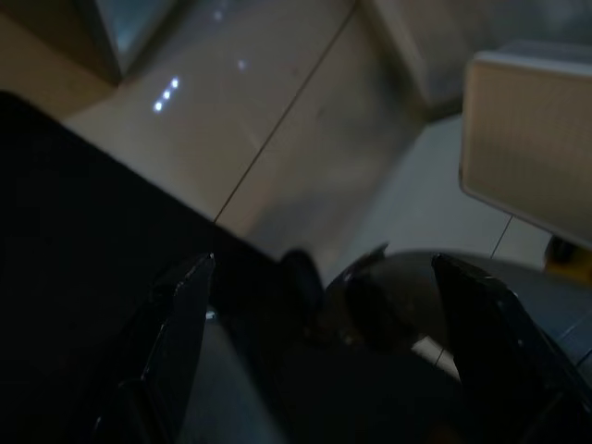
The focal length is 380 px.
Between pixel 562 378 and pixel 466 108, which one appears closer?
pixel 562 378

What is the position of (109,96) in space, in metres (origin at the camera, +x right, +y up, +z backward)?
(-0.291, 0.191, -0.575)

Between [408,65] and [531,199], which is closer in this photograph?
[531,199]

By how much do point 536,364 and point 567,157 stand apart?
0.29m

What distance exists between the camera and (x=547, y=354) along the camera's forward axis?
71 mm

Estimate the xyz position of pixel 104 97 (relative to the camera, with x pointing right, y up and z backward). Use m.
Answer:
(-0.298, 0.189, -0.573)

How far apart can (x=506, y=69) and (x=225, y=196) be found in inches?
18.25

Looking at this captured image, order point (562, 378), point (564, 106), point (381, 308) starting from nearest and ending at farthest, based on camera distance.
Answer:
point (562, 378) → point (564, 106) → point (381, 308)

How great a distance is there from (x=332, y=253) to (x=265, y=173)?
198 mm

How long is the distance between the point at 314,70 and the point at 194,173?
0.994 feet

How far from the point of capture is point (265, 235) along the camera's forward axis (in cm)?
66.9

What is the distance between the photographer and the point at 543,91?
27.3 centimetres

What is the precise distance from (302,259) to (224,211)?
0.16 meters

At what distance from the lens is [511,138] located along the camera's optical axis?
0.32 m

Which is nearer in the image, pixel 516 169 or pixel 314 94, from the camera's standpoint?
pixel 516 169

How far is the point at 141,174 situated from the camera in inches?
23.44

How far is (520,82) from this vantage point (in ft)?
0.92

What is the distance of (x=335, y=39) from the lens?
0.73 metres

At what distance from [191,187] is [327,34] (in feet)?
1.30

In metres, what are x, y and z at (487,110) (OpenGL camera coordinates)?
(0.157, 0.093, -0.315)

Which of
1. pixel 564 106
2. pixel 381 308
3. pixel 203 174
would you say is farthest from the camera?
pixel 203 174

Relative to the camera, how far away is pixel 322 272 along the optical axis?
71.2cm

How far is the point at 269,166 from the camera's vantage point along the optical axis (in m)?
0.68
